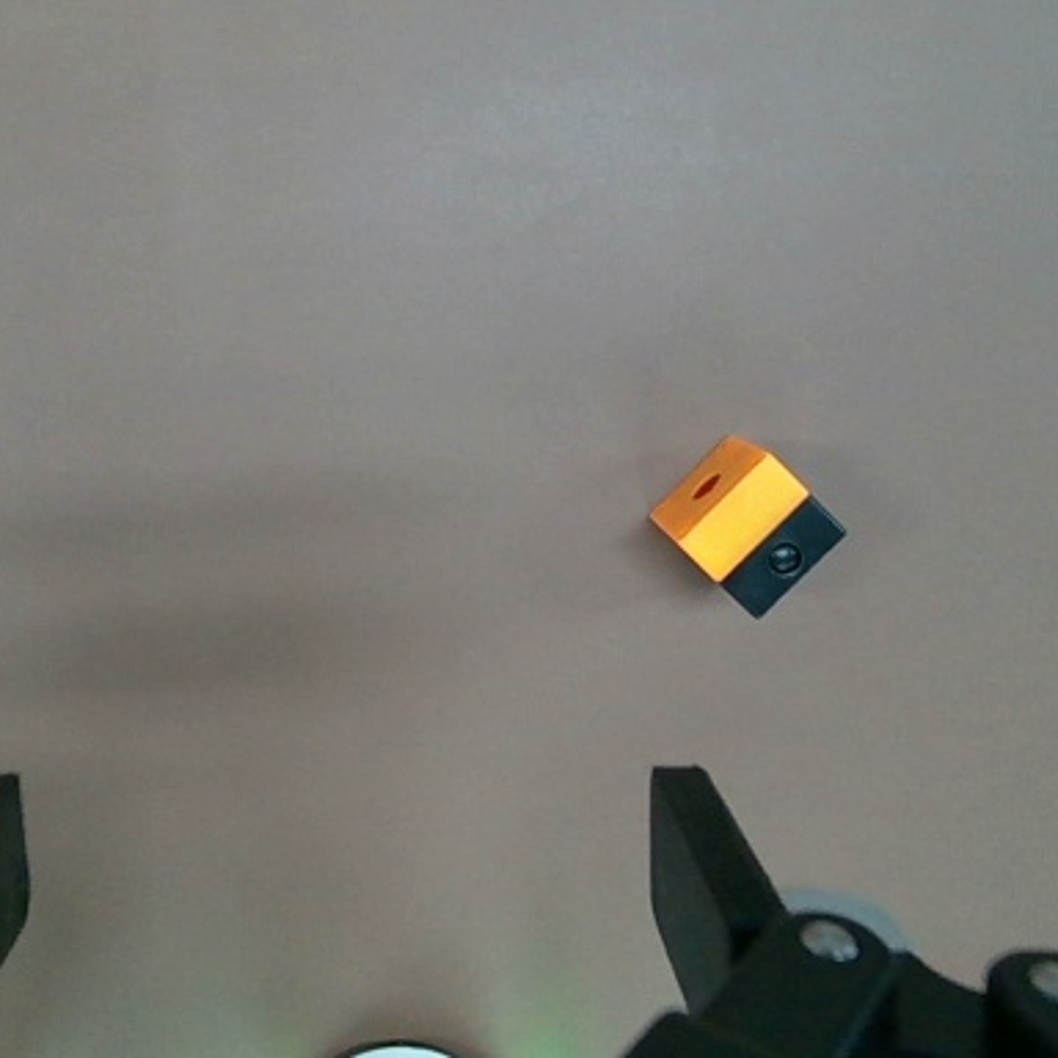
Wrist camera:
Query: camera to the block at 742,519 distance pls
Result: 58.5 centimetres.
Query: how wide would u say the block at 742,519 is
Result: It's about 8.6 centimetres across.
